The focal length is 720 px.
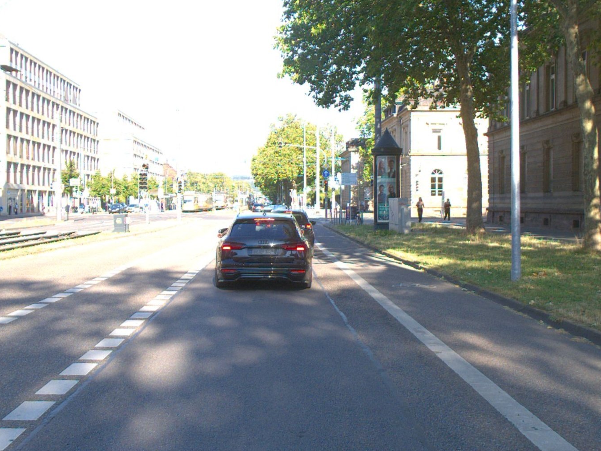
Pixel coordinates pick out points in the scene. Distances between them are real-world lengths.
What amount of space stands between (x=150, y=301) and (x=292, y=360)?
5.11m

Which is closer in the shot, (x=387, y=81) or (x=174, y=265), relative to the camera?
(x=174, y=265)

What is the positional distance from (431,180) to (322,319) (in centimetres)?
6988

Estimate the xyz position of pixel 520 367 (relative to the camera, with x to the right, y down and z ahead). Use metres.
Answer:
(2.16, 1.32, 7.13)

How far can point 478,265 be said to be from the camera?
16.9 m

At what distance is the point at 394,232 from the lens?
33.3 meters

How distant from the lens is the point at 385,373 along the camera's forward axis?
271 inches

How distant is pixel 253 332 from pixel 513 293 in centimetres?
523

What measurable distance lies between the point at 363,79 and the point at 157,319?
20816 mm

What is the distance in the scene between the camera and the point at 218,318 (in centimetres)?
1007

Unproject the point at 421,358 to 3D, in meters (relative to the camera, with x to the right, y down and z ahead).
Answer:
(1.26, 1.32, 7.53)

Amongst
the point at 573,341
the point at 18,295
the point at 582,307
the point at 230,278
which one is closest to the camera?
the point at 573,341

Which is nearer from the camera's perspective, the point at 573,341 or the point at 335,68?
the point at 573,341

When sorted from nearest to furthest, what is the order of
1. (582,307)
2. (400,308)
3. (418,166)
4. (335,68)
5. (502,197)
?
(582,307) → (400,308) → (335,68) → (502,197) → (418,166)

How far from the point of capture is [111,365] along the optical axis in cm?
699

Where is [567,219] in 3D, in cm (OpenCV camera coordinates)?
(1236, -26, 3350)

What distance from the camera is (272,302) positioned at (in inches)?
462

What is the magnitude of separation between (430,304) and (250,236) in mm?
3629

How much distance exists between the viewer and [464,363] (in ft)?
24.4

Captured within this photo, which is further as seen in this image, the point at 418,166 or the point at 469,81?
the point at 418,166

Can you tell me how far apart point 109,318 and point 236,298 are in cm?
299

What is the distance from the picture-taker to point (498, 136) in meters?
43.5

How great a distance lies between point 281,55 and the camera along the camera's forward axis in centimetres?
2749
